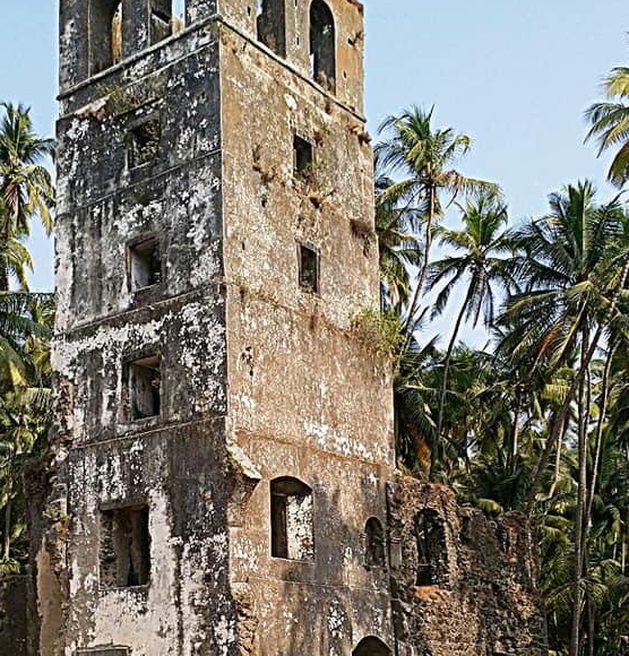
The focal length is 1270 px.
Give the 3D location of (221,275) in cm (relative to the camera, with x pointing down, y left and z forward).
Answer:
(-85, 151, 2047)

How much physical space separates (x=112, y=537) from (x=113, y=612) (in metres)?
1.30

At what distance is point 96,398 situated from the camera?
21.8 m

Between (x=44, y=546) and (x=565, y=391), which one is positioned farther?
(x=565, y=391)

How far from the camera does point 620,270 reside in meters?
31.9

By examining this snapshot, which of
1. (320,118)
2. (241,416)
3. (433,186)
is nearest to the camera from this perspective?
(241,416)

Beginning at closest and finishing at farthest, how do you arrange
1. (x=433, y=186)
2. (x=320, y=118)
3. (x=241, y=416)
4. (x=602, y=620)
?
(x=241, y=416) → (x=320, y=118) → (x=433, y=186) → (x=602, y=620)

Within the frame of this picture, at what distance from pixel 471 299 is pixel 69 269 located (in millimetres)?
15419

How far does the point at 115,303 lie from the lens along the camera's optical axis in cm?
2199

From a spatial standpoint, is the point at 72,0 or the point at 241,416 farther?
the point at 72,0

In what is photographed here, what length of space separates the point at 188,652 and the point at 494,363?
699 inches

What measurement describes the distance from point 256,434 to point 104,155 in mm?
6226

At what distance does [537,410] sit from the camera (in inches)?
1488

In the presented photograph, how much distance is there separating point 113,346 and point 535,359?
46.7ft

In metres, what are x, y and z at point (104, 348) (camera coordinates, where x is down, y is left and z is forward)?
(0.36, 3.65, 21.96)

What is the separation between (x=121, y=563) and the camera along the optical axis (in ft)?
69.2

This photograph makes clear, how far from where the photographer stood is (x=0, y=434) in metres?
43.4

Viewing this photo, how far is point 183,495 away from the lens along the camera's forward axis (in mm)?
19975

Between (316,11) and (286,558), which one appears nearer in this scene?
(286,558)

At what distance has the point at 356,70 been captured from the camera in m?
25.3

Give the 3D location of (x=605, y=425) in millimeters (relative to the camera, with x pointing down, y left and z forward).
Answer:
(3061, -9092, 40268)

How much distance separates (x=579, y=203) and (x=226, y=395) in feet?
50.0

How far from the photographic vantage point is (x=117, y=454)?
2113 centimetres
